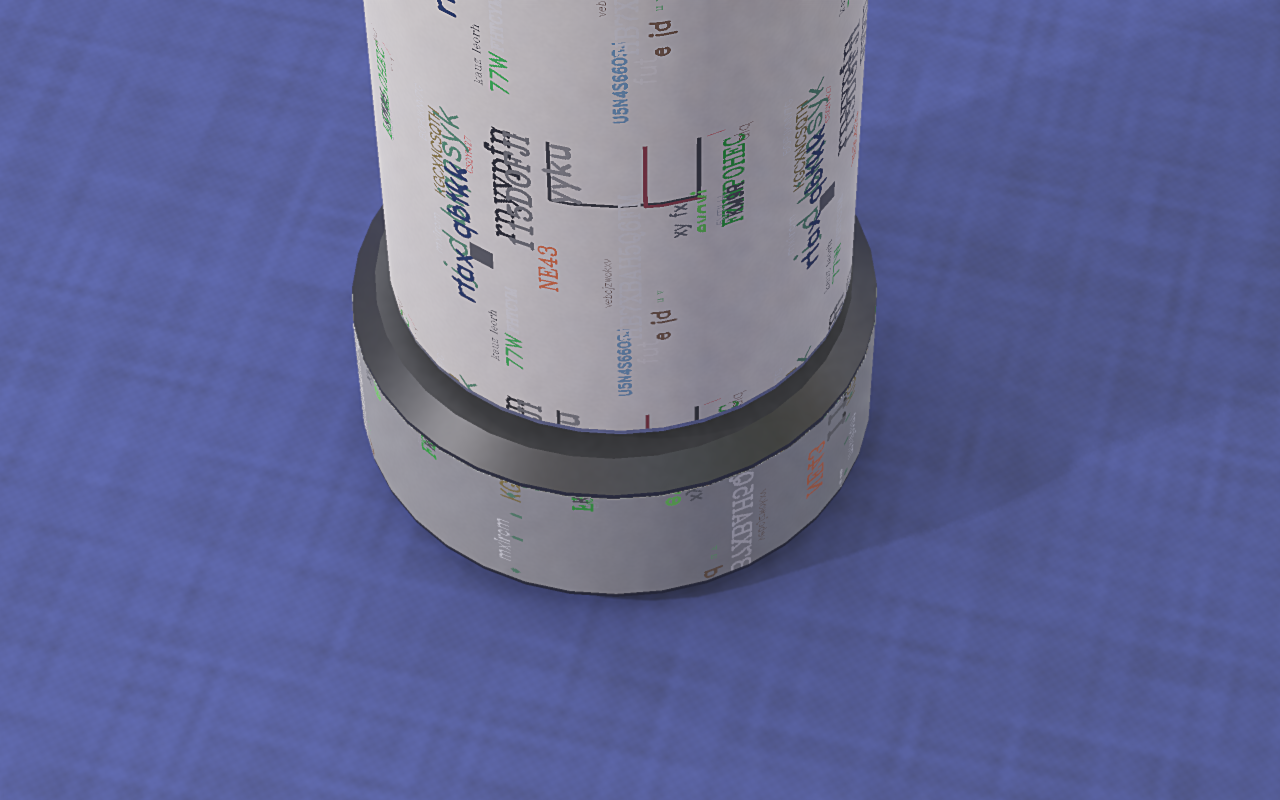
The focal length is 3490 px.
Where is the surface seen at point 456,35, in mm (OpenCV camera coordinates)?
(-25, -50, 477)

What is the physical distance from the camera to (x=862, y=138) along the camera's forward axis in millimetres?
627

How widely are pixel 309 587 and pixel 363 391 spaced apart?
33mm

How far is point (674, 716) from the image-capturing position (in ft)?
1.803

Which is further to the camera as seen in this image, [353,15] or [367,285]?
[353,15]

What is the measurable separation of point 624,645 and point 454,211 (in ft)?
0.286

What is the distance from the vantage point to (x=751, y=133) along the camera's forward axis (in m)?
0.490

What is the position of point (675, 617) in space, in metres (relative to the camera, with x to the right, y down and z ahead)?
(0.006, 0.035, 0.561)

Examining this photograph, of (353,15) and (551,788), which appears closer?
(551,788)

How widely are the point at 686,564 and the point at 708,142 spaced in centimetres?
9.2

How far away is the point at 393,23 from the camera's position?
490 mm

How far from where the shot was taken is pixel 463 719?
0.549m

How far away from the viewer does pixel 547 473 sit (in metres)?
0.539

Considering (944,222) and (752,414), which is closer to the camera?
(752,414)

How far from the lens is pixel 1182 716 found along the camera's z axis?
0.549 meters

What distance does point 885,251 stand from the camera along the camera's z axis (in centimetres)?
61.0

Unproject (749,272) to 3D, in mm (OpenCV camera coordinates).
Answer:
(16, -19, 514)

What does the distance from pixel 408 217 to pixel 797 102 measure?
6.6 cm

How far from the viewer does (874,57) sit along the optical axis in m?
0.639

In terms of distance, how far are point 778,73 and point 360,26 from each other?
17.7cm

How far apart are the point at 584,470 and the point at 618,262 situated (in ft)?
0.152
